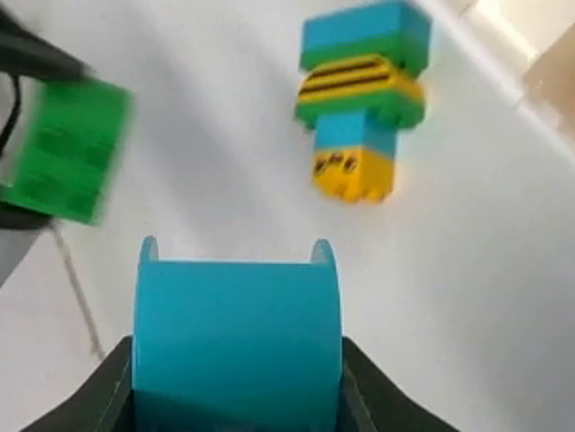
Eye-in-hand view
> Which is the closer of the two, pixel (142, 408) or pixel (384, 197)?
Depth-wise, of pixel (142, 408) and pixel (384, 197), the nearer is pixel (142, 408).
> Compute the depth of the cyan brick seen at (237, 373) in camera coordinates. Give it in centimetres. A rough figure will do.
The image puts the cyan brick seen at (237, 373) at a depth of 11 centimetres.
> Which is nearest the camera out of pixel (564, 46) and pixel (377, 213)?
Between pixel (564, 46) and pixel (377, 213), the one closer to the camera is pixel (564, 46).
